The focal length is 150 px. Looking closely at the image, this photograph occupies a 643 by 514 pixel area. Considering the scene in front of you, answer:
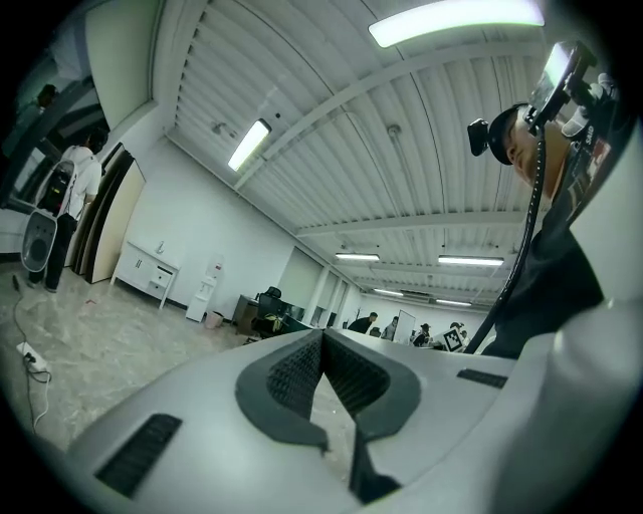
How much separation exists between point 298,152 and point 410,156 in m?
1.466

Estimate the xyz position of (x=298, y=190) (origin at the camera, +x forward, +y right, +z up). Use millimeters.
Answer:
(2691, -449, 1254)

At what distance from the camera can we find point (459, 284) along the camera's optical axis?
3631mm

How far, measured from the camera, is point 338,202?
8.651ft

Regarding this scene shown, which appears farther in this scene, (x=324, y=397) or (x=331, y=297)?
(x=331, y=297)

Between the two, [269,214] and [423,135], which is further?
[269,214]

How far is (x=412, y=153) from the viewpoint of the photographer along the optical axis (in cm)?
137.8

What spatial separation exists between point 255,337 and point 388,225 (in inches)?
136.05

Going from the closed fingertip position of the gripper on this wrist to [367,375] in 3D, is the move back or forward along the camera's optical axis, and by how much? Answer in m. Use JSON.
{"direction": "back", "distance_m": 0.038}

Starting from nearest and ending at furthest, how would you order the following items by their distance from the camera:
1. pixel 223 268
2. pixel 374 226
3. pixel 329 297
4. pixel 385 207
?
pixel 385 207, pixel 374 226, pixel 223 268, pixel 329 297

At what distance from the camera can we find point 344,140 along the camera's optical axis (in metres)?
1.536

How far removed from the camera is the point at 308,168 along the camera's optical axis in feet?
6.980

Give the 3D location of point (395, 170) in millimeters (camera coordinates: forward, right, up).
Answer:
(1675, 923, 1110)

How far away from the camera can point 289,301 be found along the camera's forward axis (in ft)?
14.822

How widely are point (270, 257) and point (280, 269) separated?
18.07 inches

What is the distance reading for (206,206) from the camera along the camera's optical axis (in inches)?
104.55

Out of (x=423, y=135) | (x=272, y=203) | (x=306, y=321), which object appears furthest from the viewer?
(x=306, y=321)

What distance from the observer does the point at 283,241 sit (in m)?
4.144

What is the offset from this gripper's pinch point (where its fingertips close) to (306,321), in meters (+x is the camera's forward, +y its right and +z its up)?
(4.799, -0.548, -2.153)

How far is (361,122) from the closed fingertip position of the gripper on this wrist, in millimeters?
1937

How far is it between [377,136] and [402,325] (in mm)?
4059

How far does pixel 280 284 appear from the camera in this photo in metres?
4.245

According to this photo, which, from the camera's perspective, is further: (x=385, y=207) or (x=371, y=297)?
(x=371, y=297)

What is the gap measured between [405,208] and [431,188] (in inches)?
21.64

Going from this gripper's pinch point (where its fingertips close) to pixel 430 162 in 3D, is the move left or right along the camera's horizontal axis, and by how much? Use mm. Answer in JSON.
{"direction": "right", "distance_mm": 1235}

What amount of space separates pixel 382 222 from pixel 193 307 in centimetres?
375.6

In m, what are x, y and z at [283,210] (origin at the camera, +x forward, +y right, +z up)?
(3.539, -0.948, 1.137)
